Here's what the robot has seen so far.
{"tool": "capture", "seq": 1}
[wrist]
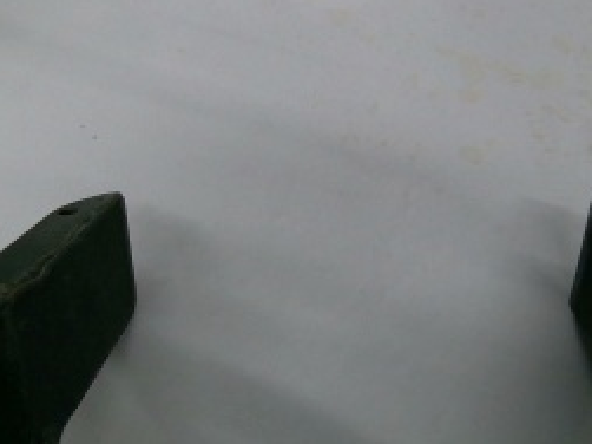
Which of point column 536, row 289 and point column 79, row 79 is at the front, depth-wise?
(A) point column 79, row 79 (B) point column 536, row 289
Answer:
(B) point column 536, row 289
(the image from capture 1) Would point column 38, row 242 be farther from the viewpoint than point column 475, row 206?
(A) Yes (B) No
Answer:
(B) No
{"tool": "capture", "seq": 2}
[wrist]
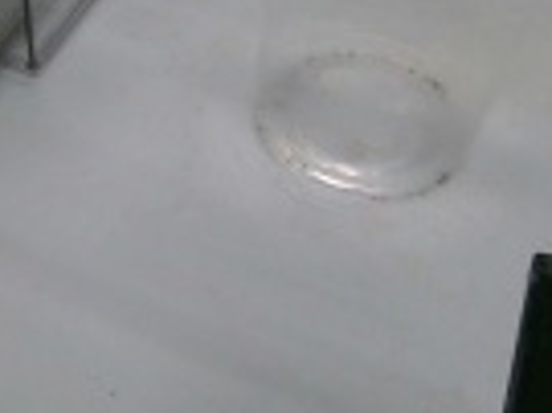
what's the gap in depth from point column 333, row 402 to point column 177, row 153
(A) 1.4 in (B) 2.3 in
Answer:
(A) 1.4 in
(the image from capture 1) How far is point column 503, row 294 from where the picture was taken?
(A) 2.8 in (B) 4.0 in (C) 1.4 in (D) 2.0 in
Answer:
(B) 4.0 in
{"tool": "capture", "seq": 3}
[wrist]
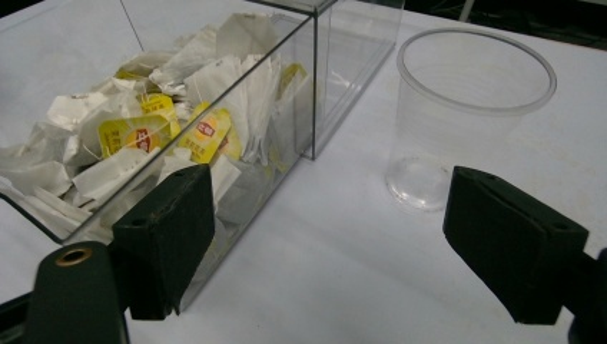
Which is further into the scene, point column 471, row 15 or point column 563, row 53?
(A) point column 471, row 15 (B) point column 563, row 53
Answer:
(A) point column 471, row 15
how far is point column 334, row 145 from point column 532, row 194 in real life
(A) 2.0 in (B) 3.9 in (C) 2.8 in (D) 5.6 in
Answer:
(D) 5.6 in
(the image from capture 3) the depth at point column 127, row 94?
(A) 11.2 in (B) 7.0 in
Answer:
(B) 7.0 in
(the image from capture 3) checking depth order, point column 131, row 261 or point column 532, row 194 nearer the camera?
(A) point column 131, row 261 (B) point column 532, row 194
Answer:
(A) point column 131, row 261
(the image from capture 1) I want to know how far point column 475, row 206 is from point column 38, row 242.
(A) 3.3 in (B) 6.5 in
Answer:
(A) 3.3 in
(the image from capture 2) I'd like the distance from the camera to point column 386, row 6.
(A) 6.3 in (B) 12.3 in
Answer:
(A) 6.3 in
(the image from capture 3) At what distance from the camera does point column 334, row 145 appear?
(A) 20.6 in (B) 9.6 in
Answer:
(B) 9.6 in
